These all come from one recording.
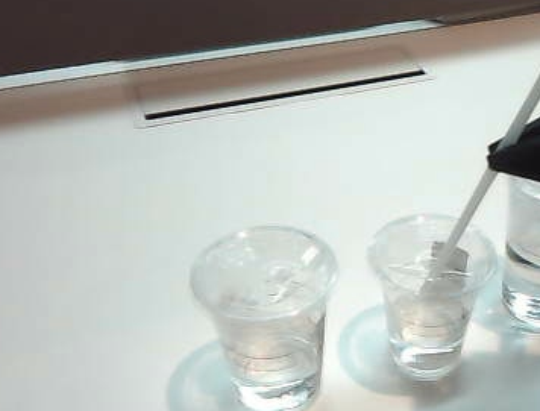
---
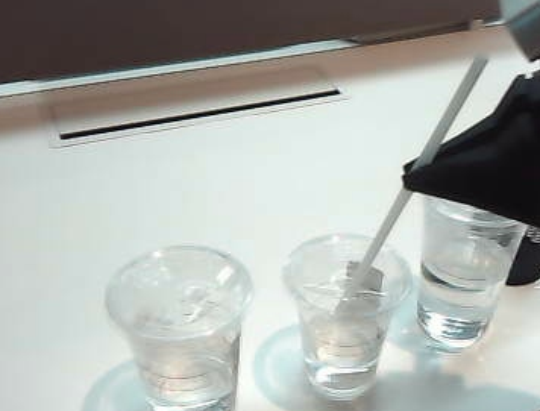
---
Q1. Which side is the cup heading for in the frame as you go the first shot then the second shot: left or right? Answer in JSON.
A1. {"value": "left"}

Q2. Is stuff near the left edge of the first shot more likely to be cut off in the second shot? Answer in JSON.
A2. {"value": "yes"}

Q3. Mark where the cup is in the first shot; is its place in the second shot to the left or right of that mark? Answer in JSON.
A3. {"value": "left"}

